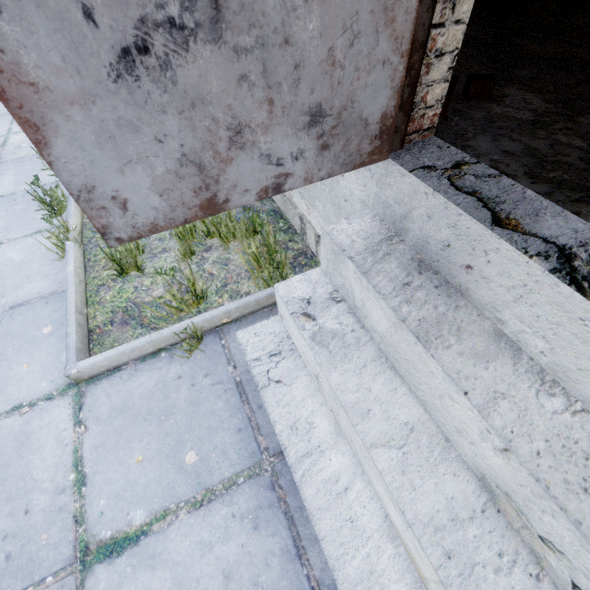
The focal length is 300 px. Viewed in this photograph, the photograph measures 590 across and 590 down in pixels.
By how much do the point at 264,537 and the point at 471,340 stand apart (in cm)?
137

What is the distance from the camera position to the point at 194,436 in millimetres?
1770

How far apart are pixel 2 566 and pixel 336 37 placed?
106 inches

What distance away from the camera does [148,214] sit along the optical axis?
1007mm

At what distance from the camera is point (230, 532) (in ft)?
4.87

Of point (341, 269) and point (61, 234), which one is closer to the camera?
point (341, 269)

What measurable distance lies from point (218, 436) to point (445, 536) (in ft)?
4.06

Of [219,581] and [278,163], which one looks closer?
[278,163]

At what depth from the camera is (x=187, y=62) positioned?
30.2 inches

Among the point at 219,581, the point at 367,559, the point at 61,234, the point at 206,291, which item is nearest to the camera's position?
the point at 367,559

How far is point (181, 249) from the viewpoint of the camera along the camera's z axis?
8.55 feet

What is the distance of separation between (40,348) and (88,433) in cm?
87

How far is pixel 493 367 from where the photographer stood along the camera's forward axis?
1006mm

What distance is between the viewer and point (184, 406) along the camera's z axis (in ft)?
6.18

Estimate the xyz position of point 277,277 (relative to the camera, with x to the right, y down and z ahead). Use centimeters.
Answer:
(-13, -13, 219)

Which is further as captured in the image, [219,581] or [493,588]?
[219,581]

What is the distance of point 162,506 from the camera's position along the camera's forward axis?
5.14 ft

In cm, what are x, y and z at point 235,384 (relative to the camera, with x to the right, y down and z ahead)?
(-39, 59, 195)

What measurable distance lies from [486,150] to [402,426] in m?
1.23

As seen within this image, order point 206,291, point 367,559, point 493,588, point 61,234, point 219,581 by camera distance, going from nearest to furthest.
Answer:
point 493,588 → point 367,559 → point 219,581 → point 206,291 → point 61,234

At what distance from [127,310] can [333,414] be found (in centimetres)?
184

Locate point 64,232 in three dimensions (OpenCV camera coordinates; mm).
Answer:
(-2051, -555, 2631)

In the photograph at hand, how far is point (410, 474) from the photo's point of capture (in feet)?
3.56
